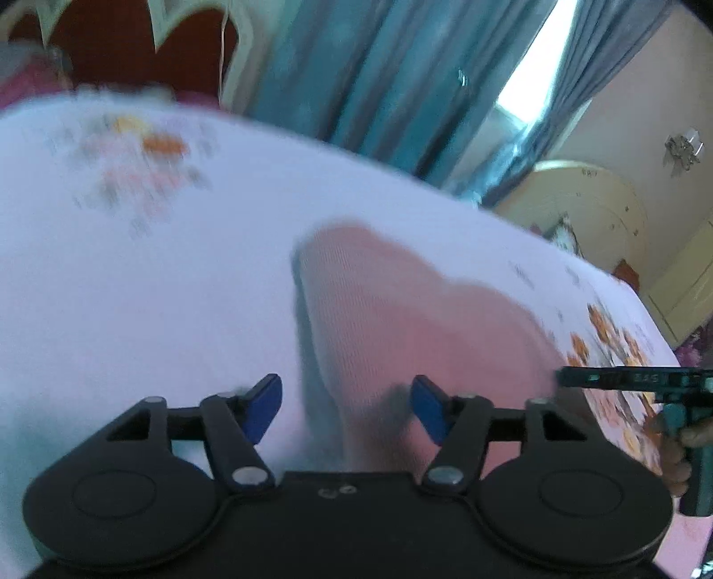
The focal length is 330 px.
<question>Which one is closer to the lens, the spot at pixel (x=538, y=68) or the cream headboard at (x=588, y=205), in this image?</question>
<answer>the spot at pixel (x=538, y=68)</answer>
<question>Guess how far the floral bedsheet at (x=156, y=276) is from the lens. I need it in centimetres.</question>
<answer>19.5 centimetres</answer>
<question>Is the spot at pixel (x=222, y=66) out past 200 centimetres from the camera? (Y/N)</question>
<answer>N</answer>
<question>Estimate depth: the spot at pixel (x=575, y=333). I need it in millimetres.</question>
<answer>412 millimetres</answer>
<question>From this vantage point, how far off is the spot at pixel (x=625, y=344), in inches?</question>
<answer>20.3 inches</answer>
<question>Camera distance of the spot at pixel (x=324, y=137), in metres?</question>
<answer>1.175 metres</answer>
